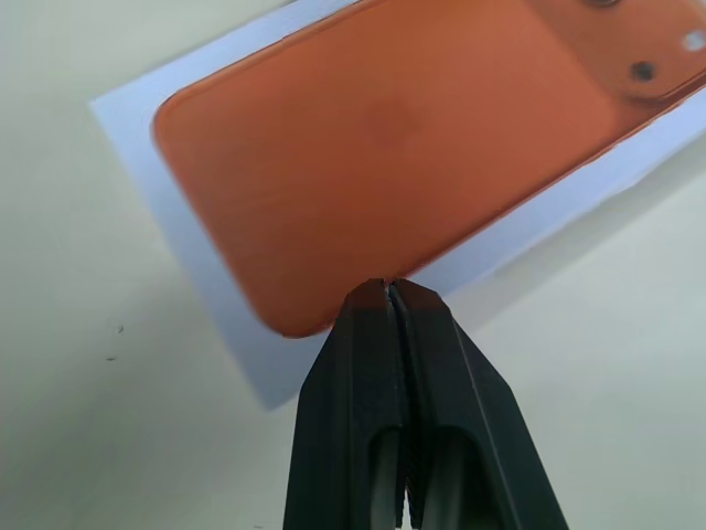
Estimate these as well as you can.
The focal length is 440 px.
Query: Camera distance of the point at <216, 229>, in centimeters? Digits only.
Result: 10.9
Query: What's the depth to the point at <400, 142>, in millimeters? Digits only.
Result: 114
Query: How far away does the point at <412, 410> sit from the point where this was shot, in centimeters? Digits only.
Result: 6.2
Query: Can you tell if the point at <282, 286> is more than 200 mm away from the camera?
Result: Nope
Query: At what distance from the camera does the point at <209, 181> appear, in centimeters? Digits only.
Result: 11.2
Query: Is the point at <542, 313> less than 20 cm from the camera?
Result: Yep
